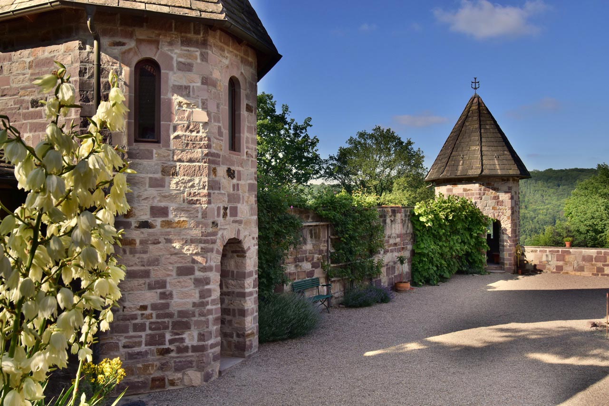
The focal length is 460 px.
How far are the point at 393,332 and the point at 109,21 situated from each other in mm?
7271

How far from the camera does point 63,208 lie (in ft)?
6.22

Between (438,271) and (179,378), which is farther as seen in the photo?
(438,271)

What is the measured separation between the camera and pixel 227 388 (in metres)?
6.31

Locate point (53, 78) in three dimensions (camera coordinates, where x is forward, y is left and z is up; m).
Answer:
(1.94, 1.05, 0.52)

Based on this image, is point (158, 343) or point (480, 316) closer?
point (158, 343)

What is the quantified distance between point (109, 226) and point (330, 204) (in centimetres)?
979

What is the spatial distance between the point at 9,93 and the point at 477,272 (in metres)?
15.6

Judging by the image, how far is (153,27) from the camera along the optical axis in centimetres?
627

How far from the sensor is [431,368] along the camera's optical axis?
7.07 metres

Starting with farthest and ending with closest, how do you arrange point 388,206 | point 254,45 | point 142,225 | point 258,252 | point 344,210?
point 388,206, point 344,210, point 258,252, point 254,45, point 142,225

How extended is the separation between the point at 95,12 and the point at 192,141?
198cm

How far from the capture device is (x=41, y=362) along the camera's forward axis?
5.95 feet

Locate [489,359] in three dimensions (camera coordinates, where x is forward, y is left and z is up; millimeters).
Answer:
(7426, -2964, -2514)

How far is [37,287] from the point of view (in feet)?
6.20

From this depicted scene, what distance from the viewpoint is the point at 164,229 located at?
6297mm

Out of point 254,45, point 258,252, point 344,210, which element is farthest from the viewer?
point 344,210

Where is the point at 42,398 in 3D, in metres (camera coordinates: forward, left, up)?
(1.87, 1.06, -0.79)

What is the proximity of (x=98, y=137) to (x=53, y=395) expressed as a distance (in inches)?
211

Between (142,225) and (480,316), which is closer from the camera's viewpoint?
(142,225)

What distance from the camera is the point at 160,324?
20.6 feet

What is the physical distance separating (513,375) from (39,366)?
663 centimetres

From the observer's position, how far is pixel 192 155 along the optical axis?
6430mm
